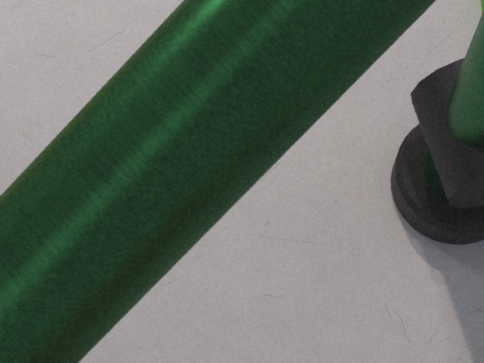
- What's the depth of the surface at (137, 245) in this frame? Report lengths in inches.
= 12.5
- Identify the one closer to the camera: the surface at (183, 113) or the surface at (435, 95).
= surface at (183, 113)
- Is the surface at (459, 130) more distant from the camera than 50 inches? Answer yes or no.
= no
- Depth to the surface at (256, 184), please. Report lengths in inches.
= 32.0
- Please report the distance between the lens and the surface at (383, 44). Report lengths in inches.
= 12.5
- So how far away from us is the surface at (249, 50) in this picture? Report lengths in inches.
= 11.9
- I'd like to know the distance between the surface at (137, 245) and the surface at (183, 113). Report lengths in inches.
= 1.7
